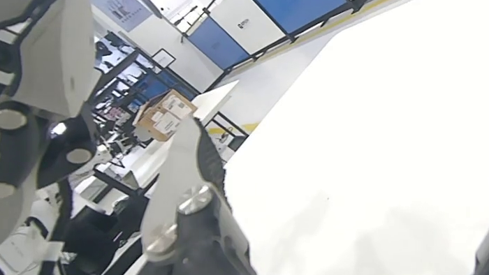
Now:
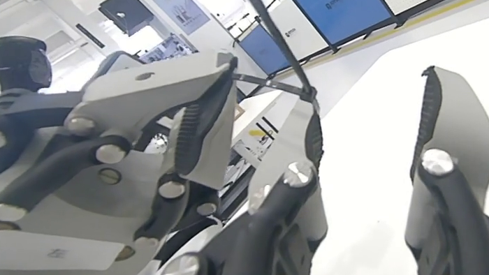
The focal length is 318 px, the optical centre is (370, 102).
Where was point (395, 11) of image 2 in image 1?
out of view
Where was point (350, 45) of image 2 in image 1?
[307, 33]
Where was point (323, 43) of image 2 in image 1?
[280, 33]
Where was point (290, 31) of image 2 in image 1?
[243, 22]
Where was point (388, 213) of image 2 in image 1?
[337, 188]
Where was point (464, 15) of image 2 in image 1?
out of view
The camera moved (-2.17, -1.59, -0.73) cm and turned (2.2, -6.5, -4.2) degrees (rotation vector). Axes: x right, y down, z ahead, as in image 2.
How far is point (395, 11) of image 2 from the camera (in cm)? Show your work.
Same point in image 1: out of view, so can't triangulate
Estimated depth: about 308.3 cm
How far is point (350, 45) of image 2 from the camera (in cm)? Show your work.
Same point in image 1: (307, 33)
Lens distortion: small
Corrected for the turn = (307, 33) rotated by (-2.2, 6.5, 4.2) degrees = (349, 44)
Parallax in x = 349 - 350 = -1 px, too small to triangulate
Estimated depth: about 376.4 cm
